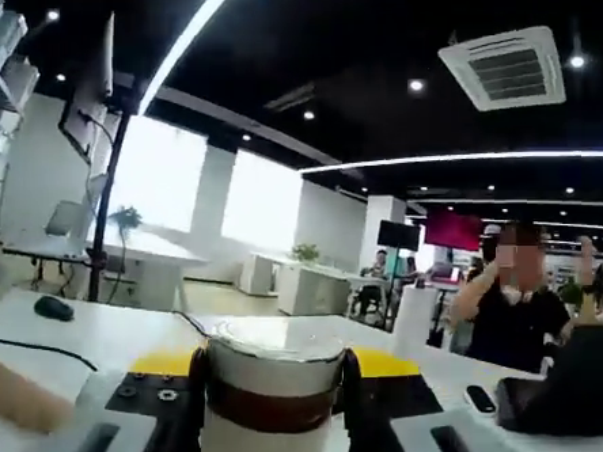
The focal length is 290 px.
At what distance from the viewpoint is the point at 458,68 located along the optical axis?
185.5 cm

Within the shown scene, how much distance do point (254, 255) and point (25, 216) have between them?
379.0 centimetres

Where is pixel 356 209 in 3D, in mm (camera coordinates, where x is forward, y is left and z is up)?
(7128, -1388, 407)

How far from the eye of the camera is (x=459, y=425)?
0.053 meters

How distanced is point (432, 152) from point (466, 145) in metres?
0.672

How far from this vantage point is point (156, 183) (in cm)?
429.5

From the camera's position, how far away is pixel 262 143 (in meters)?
5.582

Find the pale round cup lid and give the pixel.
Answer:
(276, 346)

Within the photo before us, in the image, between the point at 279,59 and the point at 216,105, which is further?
the point at 216,105

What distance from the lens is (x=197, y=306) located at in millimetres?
3289

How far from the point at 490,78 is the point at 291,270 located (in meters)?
3.488

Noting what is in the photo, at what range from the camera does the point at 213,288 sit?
14.940 ft

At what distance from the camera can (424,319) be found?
0.672 m

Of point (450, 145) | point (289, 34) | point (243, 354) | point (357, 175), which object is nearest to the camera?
point (243, 354)

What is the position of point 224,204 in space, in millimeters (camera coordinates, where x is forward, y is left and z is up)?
(5180, 1417, 405)

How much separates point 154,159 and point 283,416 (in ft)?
16.377

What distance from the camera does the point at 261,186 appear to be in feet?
18.770

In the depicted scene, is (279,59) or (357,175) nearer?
(279,59)
